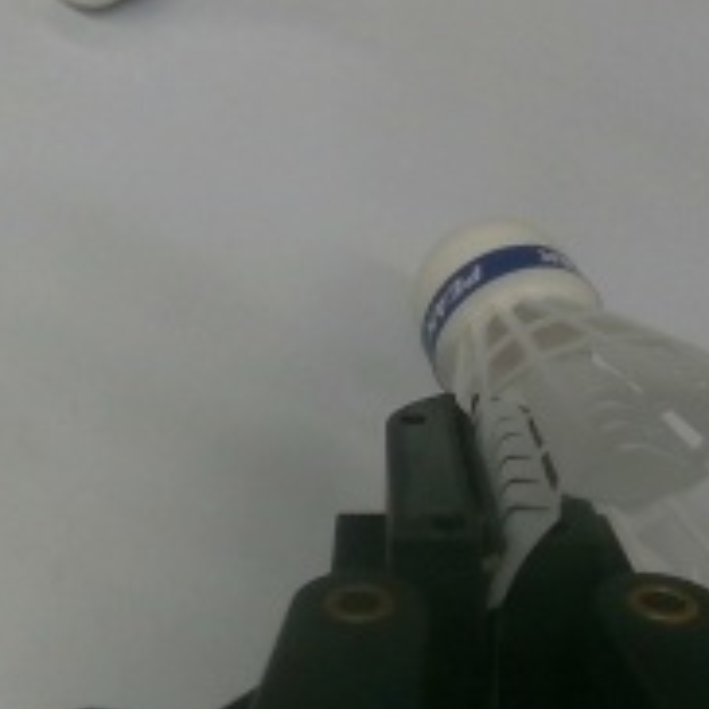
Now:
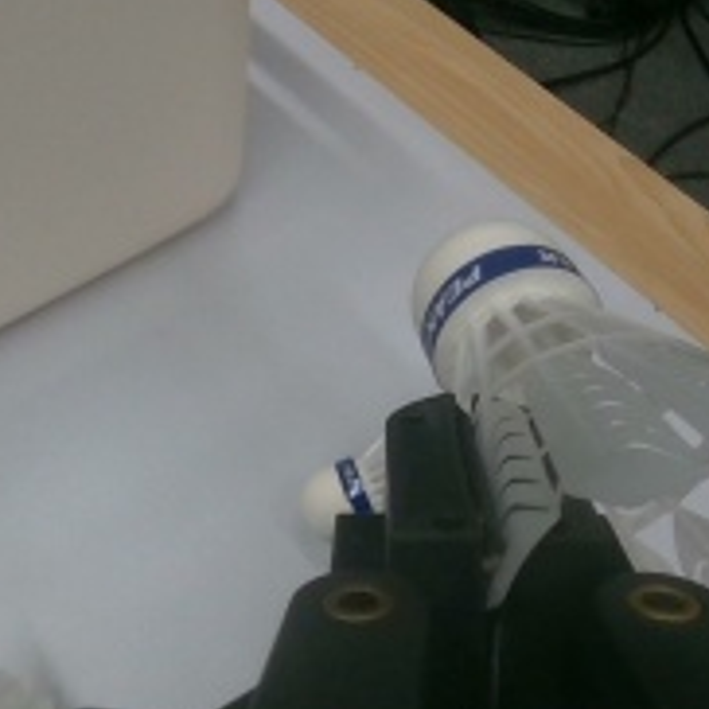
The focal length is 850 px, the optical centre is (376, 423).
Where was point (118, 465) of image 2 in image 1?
out of view
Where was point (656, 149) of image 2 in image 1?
out of view
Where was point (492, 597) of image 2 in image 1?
on the gripper
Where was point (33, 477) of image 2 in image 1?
out of view
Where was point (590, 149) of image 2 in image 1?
out of view
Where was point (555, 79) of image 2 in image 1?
out of view
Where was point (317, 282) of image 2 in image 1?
out of view
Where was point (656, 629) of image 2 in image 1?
on the gripper
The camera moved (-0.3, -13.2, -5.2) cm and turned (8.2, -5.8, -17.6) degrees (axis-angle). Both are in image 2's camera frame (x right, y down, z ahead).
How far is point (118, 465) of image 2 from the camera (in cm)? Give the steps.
Match in image 1: out of view, so can't triangulate
Depth by eye ≈ 30.6 cm
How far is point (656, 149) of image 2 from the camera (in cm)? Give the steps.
Match in image 1: out of view, so can't triangulate
Depth by eye ≈ 143.1 cm
